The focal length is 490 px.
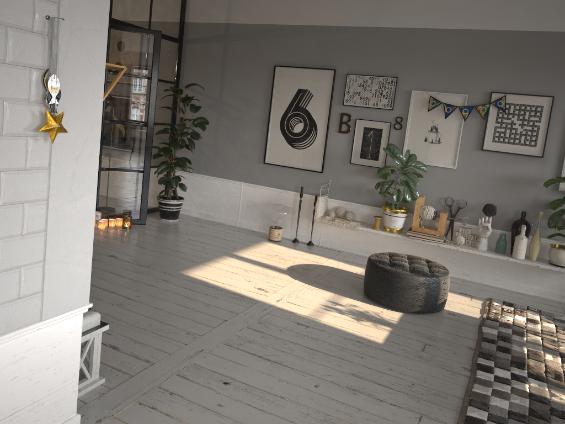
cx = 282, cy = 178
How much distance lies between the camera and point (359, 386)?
112 inches

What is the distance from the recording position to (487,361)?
3303mm

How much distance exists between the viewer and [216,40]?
6.47 metres

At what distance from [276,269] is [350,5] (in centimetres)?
313

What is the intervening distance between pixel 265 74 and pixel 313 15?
921 mm

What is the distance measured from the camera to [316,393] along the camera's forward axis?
2707mm

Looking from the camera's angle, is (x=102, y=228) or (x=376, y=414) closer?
(x=376, y=414)

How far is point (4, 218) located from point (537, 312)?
4382 millimetres

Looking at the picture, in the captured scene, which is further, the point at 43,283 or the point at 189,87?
the point at 189,87

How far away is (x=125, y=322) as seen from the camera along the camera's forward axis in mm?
3311

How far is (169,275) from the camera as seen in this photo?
432 centimetres

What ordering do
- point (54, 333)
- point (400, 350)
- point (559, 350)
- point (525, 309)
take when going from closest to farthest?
point (54, 333) → point (400, 350) → point (559, 350) → point (525, 309)

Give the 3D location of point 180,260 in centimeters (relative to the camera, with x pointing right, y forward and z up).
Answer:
(-99, 476, -80)

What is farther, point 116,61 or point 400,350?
point 116,61

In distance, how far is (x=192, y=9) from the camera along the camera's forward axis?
260 inches

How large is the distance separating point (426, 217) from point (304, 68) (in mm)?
2270

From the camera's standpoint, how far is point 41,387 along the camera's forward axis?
6.49 feet

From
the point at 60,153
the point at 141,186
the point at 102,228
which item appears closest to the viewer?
the point at 60,153

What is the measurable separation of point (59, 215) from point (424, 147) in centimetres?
425

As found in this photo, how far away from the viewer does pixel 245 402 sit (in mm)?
2545

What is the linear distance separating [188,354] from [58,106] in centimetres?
179

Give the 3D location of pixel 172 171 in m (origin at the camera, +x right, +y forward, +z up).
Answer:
(-1.46, 6.47, 0.10)

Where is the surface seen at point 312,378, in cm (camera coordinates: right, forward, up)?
(17, 286, -117)
